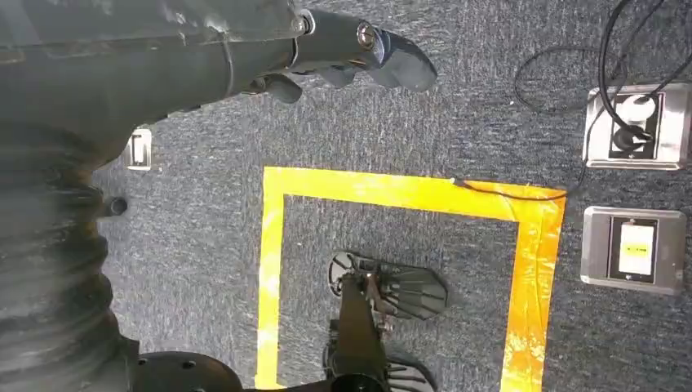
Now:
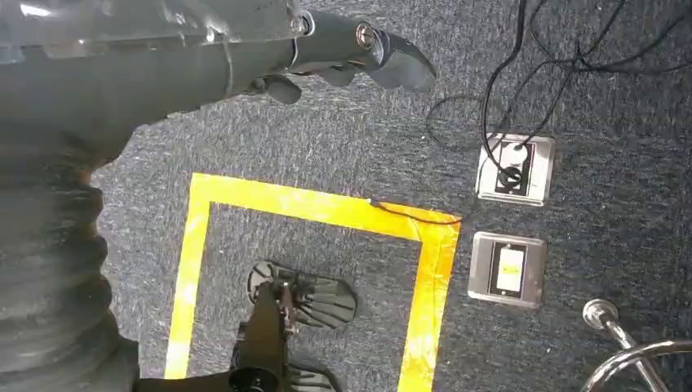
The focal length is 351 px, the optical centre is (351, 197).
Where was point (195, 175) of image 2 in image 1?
[267, 169]
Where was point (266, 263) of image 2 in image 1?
[345, 253]
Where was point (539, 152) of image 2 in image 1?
[670, 103]
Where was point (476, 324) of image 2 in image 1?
[593, 314]
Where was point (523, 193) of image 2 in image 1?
[649, 155]
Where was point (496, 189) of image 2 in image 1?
[611, 155]
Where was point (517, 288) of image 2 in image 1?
[648, 271]
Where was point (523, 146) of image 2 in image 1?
[649, 98]
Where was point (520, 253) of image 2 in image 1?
[648, 229]
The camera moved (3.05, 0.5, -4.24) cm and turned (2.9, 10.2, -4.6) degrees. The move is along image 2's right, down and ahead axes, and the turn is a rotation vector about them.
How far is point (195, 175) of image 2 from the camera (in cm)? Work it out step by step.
Same point in image 1: (267, 169)
Lens distortion: small
With the camera's turn undone = (267, 169) rotated by (-2.9, -10.2, 4.6) degrees = (200, 176)
Shift in x = 200 − 195 = 5 px, too small to triangulate
Depth by eye ≈ 75.8 cm
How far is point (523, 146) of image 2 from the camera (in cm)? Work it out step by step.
Same point in image 1: (649, 98)
Lens distortion: small
With the camera's turn undone = (649, 98) rotated by (-2.9, -10.2, 4.6) degrees = (558, 146)
Shift in x = 558 − 523 = 35 px
Pixels from centre = 558 − 351 = 207 px
Depth = (focal length × move right − pixels from centre × move ahead) ÷ shift = (351 × 3.05 − 207 × (-4.24)) ÷ 35 = (1070.55 − (-877.68)) ÷ 35 = 1948.23 ÷ 35 = 55.7 cm
